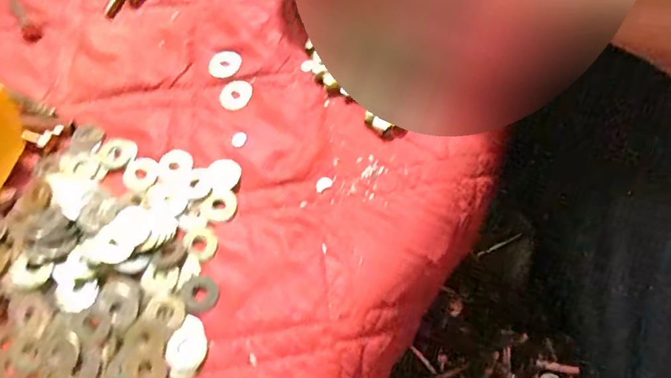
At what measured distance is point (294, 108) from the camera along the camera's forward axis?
1.374 feet

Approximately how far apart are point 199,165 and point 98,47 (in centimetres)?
15.6

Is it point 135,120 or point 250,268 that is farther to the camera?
point 135,120

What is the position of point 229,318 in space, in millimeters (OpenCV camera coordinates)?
(-69, 84, 344)

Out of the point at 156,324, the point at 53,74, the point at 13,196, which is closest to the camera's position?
the point at 156,324

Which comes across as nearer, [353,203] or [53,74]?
[353,203]

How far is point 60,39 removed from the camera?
1.487ft

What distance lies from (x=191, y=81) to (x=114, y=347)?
21.3 centimetres

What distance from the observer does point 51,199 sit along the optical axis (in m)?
0.371

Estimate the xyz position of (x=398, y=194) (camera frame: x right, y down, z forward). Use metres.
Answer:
(0.046, 0.004, 0.385)

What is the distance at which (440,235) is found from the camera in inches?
14.85

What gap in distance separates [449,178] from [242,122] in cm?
16.4

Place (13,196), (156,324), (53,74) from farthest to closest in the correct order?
(53,74) → (13,196) → (156,324)

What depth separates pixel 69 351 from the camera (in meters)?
0.327

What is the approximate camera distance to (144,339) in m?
0.330

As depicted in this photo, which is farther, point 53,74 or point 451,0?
point 53,74

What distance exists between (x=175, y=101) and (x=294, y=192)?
127 millimetres

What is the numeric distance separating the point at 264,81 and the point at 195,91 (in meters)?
0.057

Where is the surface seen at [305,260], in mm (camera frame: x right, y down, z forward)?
(-20, 48, 360)

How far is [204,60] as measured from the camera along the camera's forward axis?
1.441 feet

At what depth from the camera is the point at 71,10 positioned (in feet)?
1.543

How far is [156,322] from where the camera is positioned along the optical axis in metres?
0.336

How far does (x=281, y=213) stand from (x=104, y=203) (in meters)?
0.122
